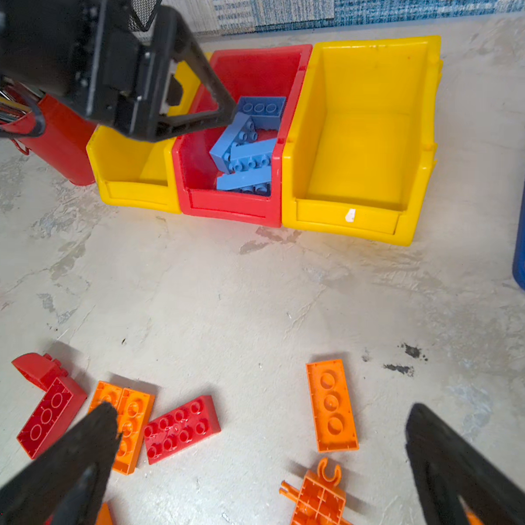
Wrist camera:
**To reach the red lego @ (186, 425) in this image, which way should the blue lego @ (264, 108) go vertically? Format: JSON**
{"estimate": "down"}

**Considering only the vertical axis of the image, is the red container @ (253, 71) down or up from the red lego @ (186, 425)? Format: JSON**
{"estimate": "up"}

